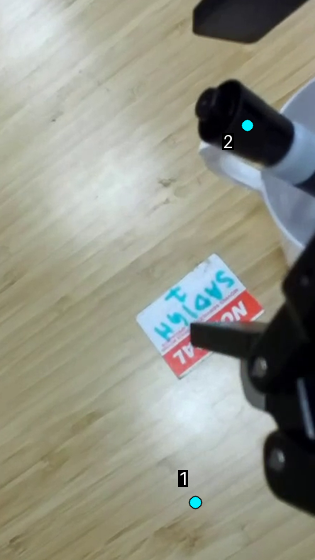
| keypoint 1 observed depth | 222 millimeters. |
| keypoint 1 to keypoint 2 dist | 161 millimeters. |
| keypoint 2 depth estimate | 135 millimeters. |
